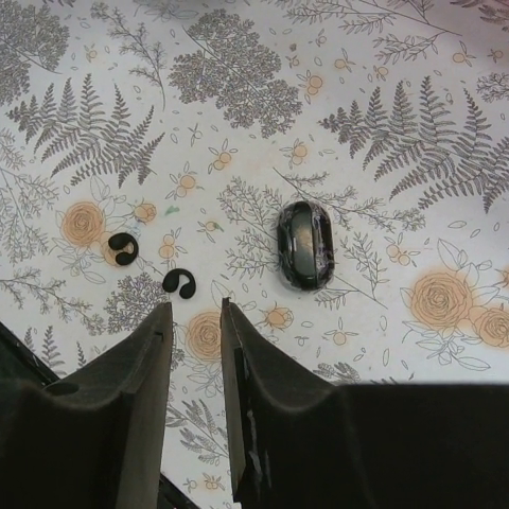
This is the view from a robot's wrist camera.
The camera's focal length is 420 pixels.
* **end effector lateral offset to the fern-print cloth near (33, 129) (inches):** 6 left
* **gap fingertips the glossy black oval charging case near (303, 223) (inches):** 7
